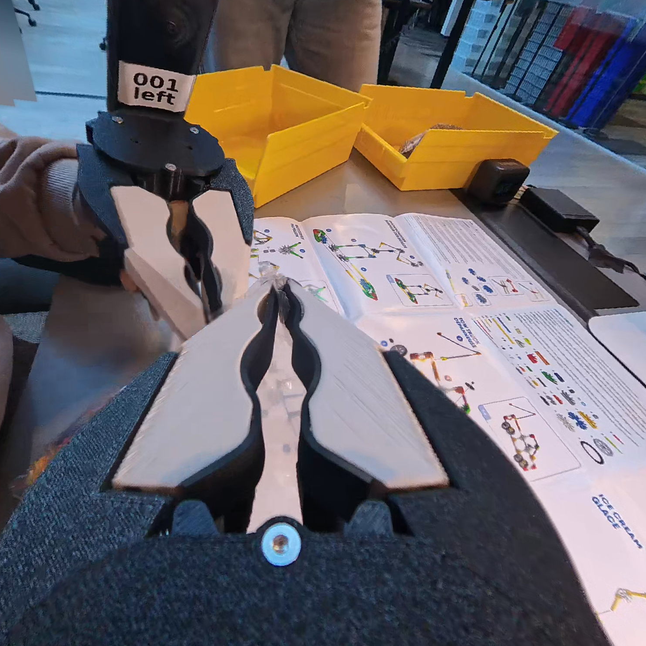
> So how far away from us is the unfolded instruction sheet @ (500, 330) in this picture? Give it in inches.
I'd say 16.1 in.
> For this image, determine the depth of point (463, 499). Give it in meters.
That's 0.065 m.
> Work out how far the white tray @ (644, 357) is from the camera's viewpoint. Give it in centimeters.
42.6 cm, roughly.
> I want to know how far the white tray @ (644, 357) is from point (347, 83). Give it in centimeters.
About 79.2 cm apart.
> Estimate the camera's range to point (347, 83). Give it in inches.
Close to 33.0 in.
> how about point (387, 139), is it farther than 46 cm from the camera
yes
